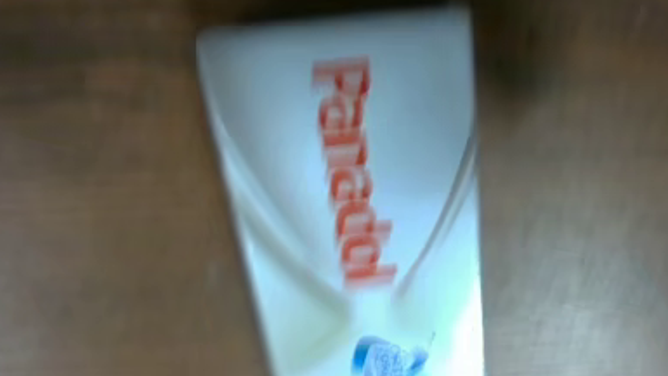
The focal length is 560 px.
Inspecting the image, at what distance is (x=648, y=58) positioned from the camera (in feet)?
0.41

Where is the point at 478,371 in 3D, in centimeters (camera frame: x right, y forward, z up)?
(3.6, 13.6, -4.6)

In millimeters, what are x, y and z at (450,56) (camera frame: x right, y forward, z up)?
(22, 107, 25)

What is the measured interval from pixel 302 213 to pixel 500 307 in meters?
0.07

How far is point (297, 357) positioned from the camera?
0.449 ft

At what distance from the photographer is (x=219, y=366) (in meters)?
0.16

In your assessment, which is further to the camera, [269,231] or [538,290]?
[538,290]

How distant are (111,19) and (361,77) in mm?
60

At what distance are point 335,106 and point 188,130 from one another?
0.04 meters

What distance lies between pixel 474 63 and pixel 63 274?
118 mm

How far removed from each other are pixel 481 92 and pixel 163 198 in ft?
0.27

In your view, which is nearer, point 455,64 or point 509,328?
point 455,64

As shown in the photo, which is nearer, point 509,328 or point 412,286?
point 412,286

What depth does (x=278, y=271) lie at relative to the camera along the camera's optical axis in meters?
0.13

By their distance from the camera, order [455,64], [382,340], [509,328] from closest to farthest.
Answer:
[455,64] < [382,340] < [509,328]

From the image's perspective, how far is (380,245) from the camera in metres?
0.12

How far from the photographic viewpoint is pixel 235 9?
130mm

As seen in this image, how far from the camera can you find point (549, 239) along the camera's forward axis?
14.4 cm

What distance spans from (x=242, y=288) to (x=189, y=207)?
26 mm

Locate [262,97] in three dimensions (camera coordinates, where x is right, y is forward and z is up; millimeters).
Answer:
(-13, 111, 17)

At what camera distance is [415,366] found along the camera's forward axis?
13.4 centimetres

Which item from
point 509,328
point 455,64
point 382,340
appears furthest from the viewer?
point 509,328

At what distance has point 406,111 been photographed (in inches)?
4.36
